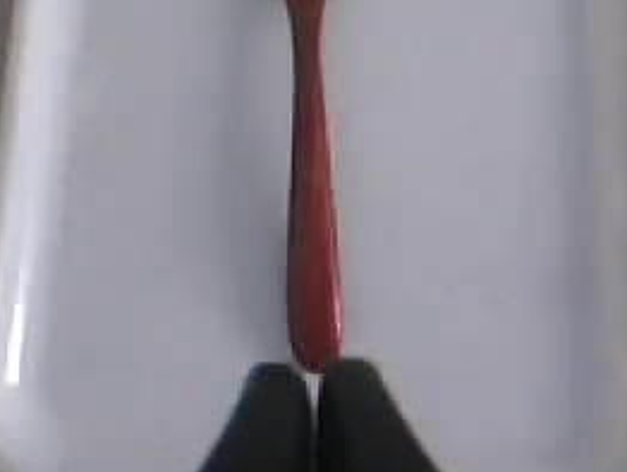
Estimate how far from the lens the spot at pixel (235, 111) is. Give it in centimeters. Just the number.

35.7

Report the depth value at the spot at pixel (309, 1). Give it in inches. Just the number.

14.1

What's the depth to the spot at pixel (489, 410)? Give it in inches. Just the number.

13.1

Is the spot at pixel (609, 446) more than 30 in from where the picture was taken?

No.

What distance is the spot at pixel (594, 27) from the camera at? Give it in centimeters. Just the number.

35.3

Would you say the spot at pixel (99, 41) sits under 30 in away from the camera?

Yes.

